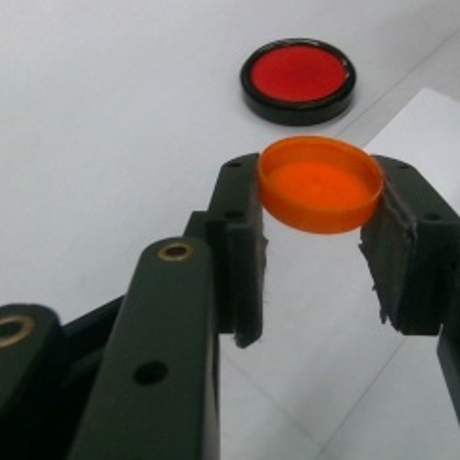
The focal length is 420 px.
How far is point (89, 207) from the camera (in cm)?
20.7
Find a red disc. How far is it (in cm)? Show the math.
Pixel: (298, 71)
Endpoints: (252, 73), (345, 73)
Size in pixels = 345 − 252 = 93 px
True size ≈ 5.6 cm
Depth = focal length × true size / size in pixels = 420 × 5.6 / 93 = 25.3 cm
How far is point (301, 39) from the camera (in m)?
0.26
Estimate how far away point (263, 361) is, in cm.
16.3
